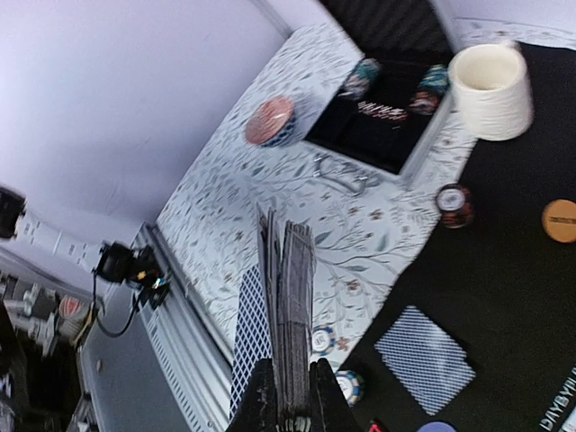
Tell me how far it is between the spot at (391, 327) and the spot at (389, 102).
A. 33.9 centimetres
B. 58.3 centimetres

A. 33.9 centimetres

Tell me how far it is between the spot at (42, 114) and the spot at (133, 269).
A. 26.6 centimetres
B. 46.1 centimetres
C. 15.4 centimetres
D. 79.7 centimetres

B. 46.1 centimetres

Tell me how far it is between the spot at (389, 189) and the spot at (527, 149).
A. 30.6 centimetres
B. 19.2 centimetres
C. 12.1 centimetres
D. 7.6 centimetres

B. 19.2 centimetres

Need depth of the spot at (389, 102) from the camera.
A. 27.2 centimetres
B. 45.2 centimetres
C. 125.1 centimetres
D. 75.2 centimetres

B. 45.2 centimetres

